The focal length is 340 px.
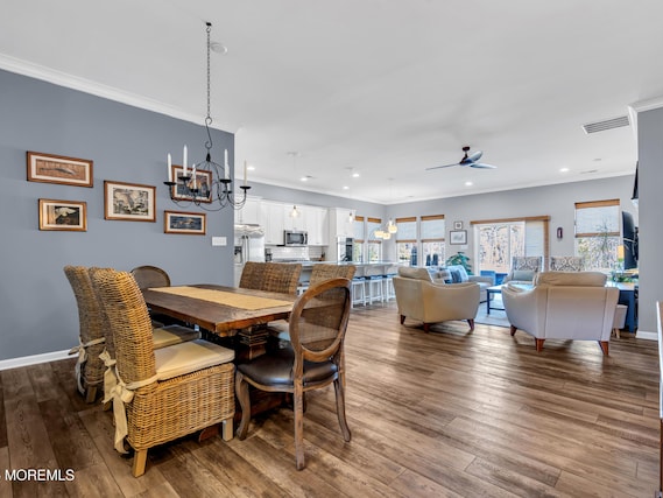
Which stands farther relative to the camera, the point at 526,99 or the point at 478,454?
the point at 526,99

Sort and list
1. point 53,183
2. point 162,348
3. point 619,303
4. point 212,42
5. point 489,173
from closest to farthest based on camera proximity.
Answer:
point 162,348 < point 212,42 < point 53,183 < point 619,303 < point 489,173

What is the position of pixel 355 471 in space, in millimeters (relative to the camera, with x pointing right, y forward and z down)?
(123, 1698, 1116)

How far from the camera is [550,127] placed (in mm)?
4627

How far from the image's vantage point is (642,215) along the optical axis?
13.1ft

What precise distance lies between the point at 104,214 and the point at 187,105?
1.54m

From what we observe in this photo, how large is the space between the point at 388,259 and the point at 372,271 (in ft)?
10.8

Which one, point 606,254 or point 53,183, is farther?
point 606,254

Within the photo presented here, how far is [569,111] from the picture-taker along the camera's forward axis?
162 inches

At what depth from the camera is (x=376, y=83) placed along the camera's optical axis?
3476 millimetres

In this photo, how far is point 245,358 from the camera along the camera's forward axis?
2.05 meters

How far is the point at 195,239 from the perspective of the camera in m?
4.30

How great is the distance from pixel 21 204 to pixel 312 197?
631cm

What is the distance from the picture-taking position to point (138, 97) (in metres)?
3.76

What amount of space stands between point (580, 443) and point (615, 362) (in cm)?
195

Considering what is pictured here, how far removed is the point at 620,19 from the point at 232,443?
155 inches

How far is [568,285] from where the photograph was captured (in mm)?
3698

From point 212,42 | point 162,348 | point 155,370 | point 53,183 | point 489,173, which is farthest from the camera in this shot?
point 489,173

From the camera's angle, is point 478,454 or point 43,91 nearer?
point 478,454

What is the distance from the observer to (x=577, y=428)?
2.10 meters

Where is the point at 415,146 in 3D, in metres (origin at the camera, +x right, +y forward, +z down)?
(1.35, 5.45, -1.65)

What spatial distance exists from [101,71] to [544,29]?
390cm

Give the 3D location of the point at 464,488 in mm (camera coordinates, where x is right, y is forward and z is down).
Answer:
(620, 1583, 1116)
